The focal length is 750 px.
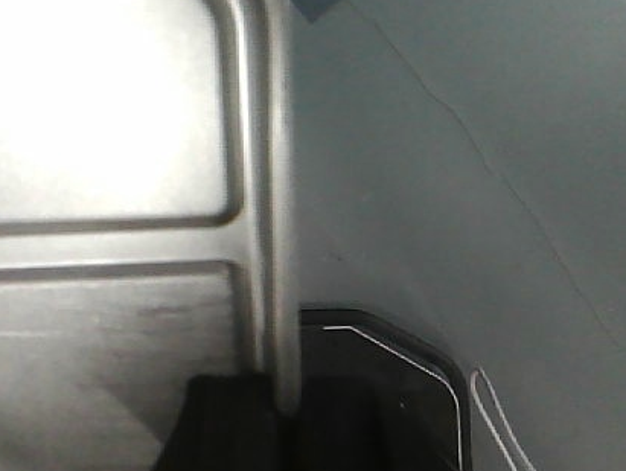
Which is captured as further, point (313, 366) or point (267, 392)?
point (313, 366)

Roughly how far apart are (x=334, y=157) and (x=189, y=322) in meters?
0.88

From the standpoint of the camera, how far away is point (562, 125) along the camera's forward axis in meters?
0.96

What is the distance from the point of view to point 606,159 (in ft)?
3.17

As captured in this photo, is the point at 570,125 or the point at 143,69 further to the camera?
the point at 570,125

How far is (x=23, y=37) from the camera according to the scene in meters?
0.11

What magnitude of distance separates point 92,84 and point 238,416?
5.2 centimetres

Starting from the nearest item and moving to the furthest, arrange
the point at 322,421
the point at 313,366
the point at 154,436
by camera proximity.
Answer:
the point at 322,421, the point at 154,436, the point at 313,366

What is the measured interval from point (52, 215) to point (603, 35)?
3.148 feet

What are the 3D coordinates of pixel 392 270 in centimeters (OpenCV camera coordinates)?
(10.4, 4.6, 100.0)

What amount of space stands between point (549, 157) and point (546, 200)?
0.175 ft

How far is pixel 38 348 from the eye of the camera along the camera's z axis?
0.12m

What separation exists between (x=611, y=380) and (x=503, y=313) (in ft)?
0.53

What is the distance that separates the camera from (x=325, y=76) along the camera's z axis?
98.2cm

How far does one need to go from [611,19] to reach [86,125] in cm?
96.1

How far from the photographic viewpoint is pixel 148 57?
108mm

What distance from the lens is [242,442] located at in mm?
91

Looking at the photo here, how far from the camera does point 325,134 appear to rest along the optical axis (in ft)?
3.25

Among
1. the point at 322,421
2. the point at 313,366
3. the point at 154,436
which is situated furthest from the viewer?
the point at 313,366

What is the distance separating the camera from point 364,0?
970 mm

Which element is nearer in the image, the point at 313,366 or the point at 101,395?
the point at 101,395

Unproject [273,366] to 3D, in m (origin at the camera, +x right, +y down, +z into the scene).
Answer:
(-0.006, 0.020, 0.114)

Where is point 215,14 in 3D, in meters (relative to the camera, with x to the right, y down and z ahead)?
(-0.014, -0.031, 0.106)
